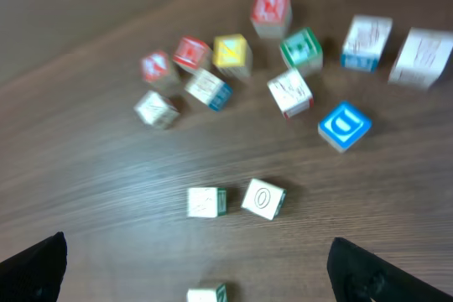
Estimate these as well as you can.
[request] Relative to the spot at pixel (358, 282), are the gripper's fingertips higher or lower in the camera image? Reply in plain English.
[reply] The gripper's fingertips are higher in the camera image.
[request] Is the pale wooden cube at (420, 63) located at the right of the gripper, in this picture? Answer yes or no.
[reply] yes
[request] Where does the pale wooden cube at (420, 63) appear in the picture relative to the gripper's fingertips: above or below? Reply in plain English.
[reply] In the picture, the pale wooden cube at (420, 63) is above the gripper's fingertips.
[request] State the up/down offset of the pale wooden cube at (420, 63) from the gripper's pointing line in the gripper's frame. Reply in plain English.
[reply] In the gripper's frame, the pale wooden cube at (420, 63) sits relative to its pointing line, up or down, at 1.8 inches up.
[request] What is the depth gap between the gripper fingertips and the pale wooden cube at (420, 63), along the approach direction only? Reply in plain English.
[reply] The remaining forward travel before the fingers are even with the pale wooden cube at (420, 63) is 5.9 inches.
